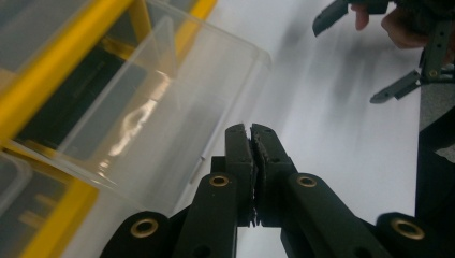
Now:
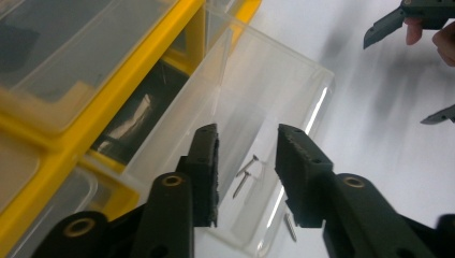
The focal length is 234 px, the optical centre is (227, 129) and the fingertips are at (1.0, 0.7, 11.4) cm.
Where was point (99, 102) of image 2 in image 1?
[20, 87]
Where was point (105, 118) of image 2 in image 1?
[30, 103]
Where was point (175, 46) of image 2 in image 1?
[125, 40]
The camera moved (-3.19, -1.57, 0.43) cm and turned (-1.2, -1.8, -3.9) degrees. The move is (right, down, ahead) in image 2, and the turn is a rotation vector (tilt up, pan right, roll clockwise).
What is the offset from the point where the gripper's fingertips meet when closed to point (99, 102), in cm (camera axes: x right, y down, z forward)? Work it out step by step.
Same point in image 1: (20, 87)
Lens distortion: small
With the camera's turn undone = (20, 87) rotated by (1.2, 1.8, 3.9) degrees = (35, 70)
Parallax in x = 35 - 99 = -64 px
Pixels from centre = 35 - 227 = -192 px
Depth = (focal length · move right - pixels from centre · move ahead) / parallax = (234 · (-3.19) - (-192) · 0.43) / (-64) = (-746.46 - (-82.56)) / (-64) = -663.9 / (-64) = 10.4 cm
Right of the camera = (x - centre x) · depth / focal length = (99 - 227) · 10.4 / 234 = -5.7 cm
Down from the camera = (y - centre y) · depth / focal length = (102 - 129) · 10.4 / 234 = -1.2 cm
From the fingertips = (right, down, depth) - fingertips = (-5.7, -1.2, 10.4) - (1.0, 0.7, 11.4) = (-6.7, -1.9, -1.0) cm
Between the fingers? no
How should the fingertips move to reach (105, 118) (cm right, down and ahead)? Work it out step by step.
Same point in image 1: (30, 103)
Lens distortion: small
With the camera's turn undone = (30, 103) rotated by (1.2, 1.8, 3.9) degrees = (44, 86)
Parallax in x = 44 - 105 = -61 px
Pixels from centre = 44 - 227 = -183 px
Depth = (focal length · move right - pixels from centre · move ahead) / parallax = (234 · (-3.19) - (-183) · 0.43) / (-61) = (-746.46 - (-78.69)) / (-61) = -667.77 / (-61) = 10.9 cm
Right of the camera = (x - centre x) · depth / focal length = (105 - 227) · 10.9 / 234 = -5.7 cm
Down from the camera = (y - centre y) · depth / focal length = (118 - 129) · 10.9 / 234 = -0.5 cm
From the fingertips = (right, down, depth) - fingertips = (-5.7, -0.5, 10.9) - (1.0, 0.7, 11.4) = (-6.7, -1.2, -0.5) cm
Between the fingers? no
